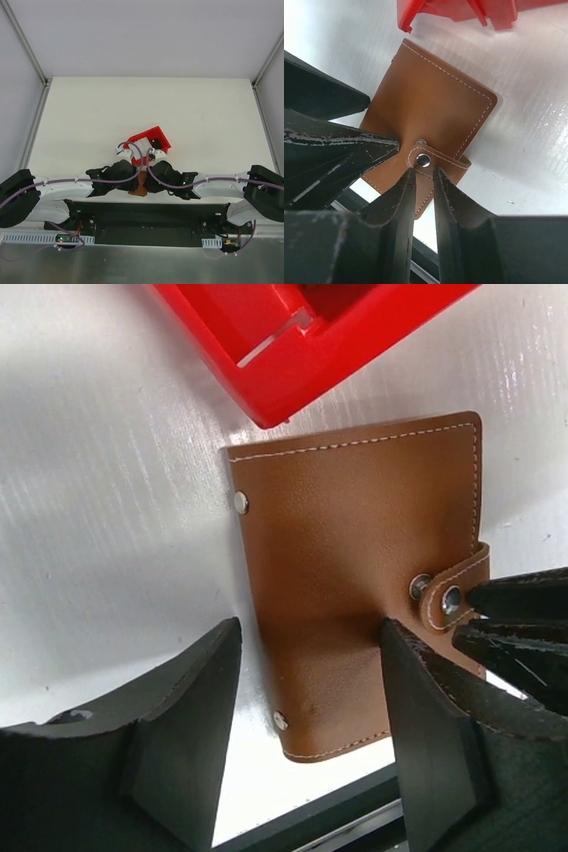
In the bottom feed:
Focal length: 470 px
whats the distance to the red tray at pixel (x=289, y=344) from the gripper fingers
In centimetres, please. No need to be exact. 8
